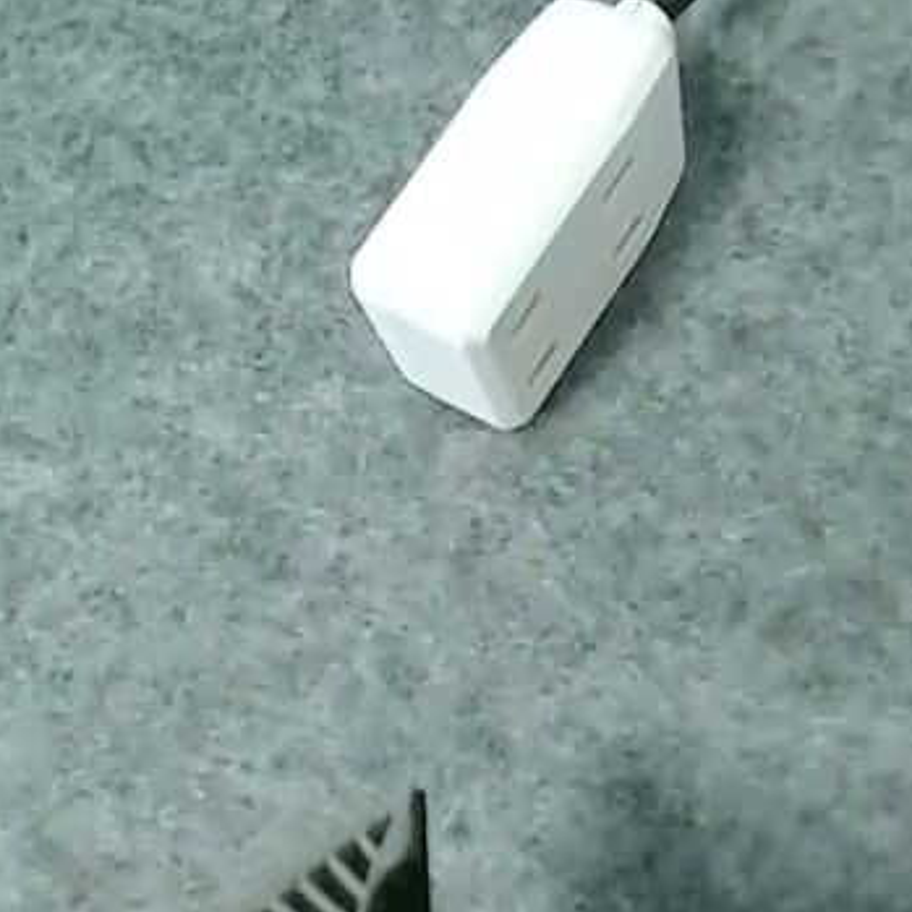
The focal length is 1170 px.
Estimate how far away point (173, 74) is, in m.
0.197
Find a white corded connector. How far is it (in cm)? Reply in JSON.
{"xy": [487, 270], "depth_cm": 14.2}
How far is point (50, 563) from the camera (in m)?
0.179
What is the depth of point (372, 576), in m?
0.168
